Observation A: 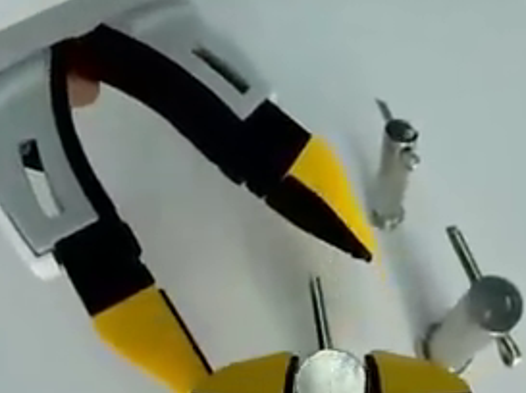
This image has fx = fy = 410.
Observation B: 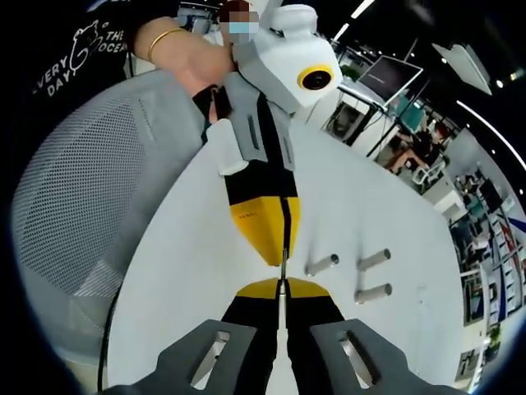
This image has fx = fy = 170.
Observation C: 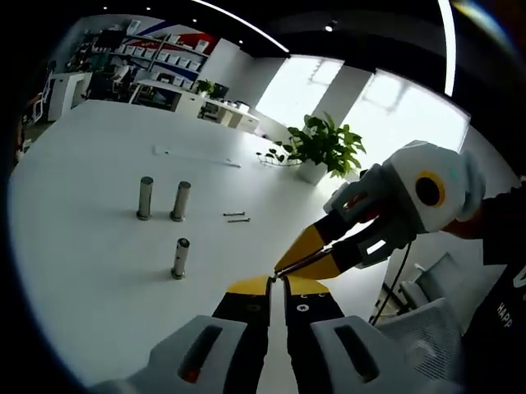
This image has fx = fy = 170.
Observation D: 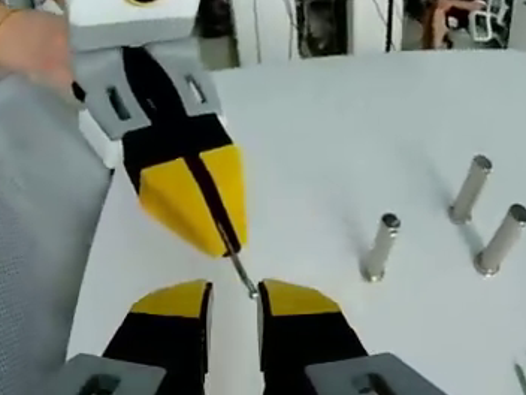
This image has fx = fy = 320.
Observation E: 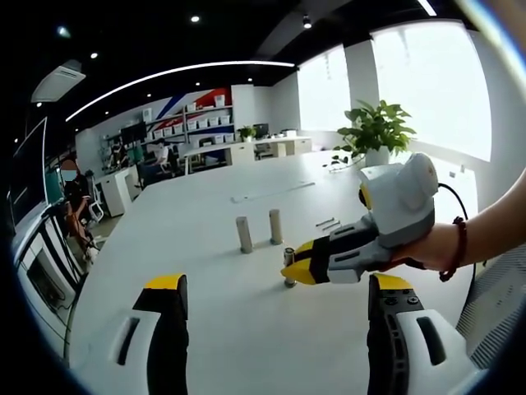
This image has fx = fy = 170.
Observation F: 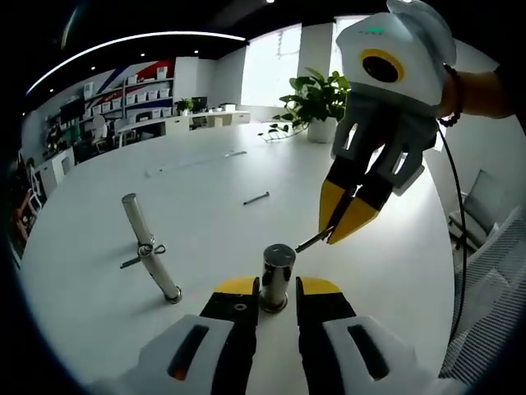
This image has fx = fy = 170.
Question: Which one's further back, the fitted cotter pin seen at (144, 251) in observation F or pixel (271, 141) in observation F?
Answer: pixel (271, 141) in observation F

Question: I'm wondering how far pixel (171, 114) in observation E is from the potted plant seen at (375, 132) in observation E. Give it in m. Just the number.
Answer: 5.353

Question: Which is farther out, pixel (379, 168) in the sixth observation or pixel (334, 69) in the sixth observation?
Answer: pixel (334, 69) in the sixth observation

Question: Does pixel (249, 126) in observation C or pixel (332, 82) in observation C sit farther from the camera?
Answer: pixel (249, 126) in observation C

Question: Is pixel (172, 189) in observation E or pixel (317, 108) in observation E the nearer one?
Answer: pixel (172, 189) in observation E

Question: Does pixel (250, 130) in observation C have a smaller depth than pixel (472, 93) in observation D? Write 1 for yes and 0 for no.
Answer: 0

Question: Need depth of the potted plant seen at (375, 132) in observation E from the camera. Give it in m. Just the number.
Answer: 0.659

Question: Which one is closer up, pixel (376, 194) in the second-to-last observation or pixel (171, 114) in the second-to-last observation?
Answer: pixel (376, 194) in the second-to-last observation

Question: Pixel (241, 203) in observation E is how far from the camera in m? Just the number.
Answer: 0.501

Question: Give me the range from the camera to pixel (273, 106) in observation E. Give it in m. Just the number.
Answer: 5.441

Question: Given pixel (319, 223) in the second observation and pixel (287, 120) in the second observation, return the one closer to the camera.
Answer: pixel (287, 120) in the second observation

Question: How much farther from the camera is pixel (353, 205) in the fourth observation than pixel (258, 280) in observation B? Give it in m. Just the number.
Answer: 0.080

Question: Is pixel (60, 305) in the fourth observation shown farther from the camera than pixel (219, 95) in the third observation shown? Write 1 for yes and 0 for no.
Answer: 0

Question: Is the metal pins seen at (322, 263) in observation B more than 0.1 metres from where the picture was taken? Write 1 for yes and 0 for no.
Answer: 1

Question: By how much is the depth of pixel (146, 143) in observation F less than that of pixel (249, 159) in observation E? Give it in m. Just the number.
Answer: 2.349

